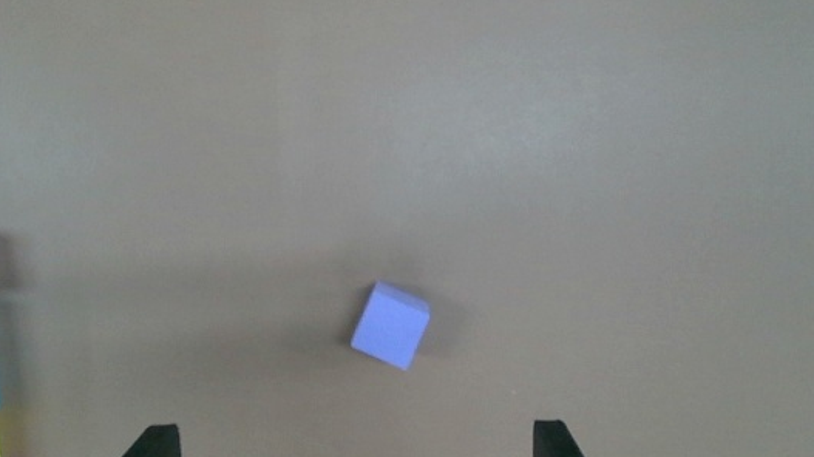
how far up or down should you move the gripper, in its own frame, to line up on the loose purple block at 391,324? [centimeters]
9.6 cm down.

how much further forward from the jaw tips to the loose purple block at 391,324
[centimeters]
Approximately 41.2 cm.

